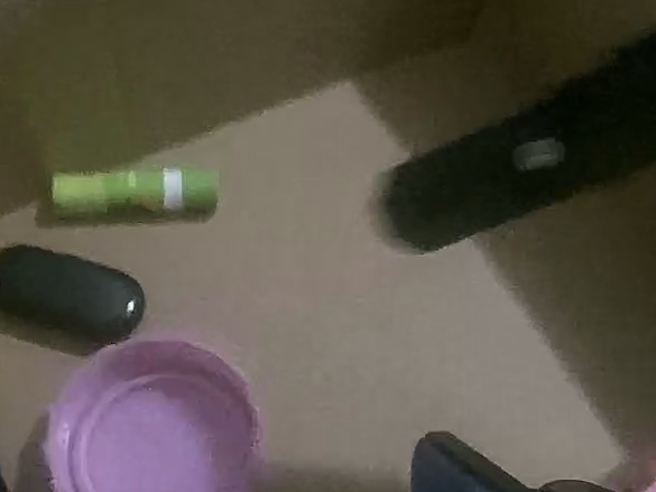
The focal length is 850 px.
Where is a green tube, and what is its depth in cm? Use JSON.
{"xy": [135, 189], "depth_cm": 32.7}
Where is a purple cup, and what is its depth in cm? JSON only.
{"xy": [149, 446], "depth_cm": 27.7}
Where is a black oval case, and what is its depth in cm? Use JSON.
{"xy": [62, 293], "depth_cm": 30.1}
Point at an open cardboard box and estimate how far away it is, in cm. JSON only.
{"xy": [149, 36], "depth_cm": 30.3}
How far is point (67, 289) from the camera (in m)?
0.302
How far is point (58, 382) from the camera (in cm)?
29.8
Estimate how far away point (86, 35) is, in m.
0.289
